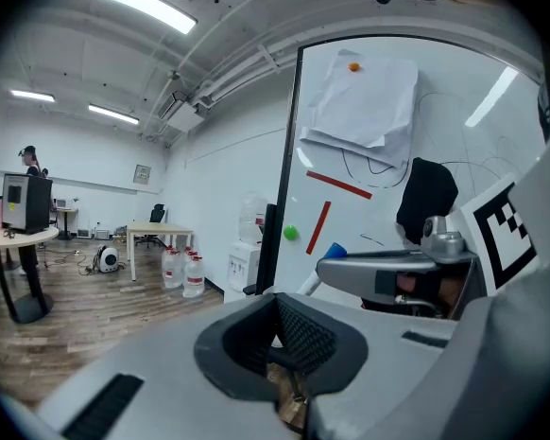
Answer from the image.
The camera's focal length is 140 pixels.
### quick q: the surface at <212, 98> under 1100 millimeters from the cam? Return a boolean.
false

### Depth estimate for the surface at <328, 240>, please. [mm]
248 millimeters

### What is the depth separation between the surface at <299, 273> and the surface at <151, 217>, the farther of the two in mm?
2512 millimeters

### Is the surface at <397, 234> more in the foreground than the surface at <188, 231>? Return a boolean.
true

